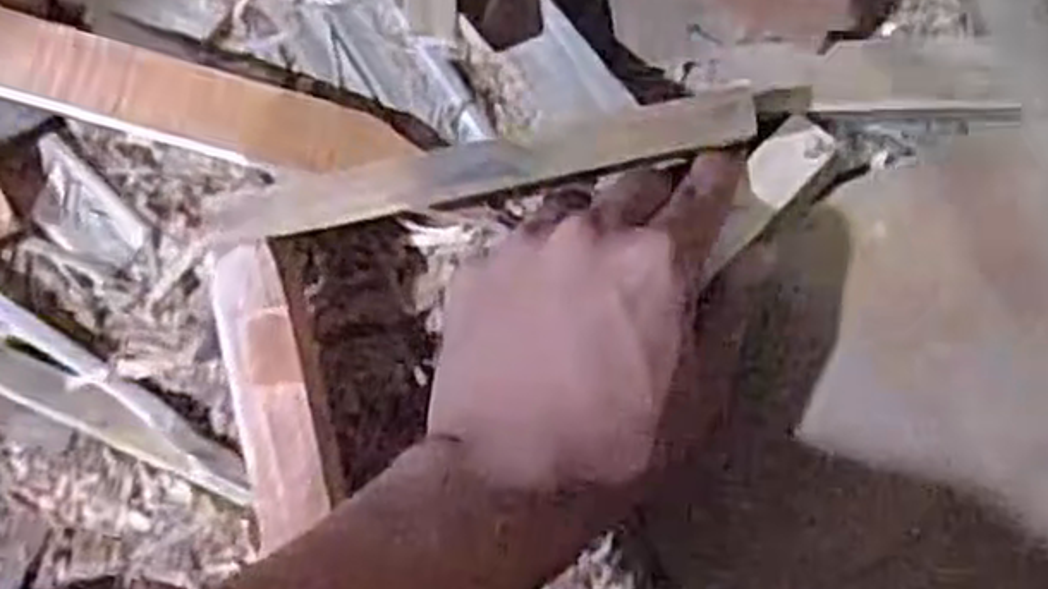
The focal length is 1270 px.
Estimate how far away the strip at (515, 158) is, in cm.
43.3
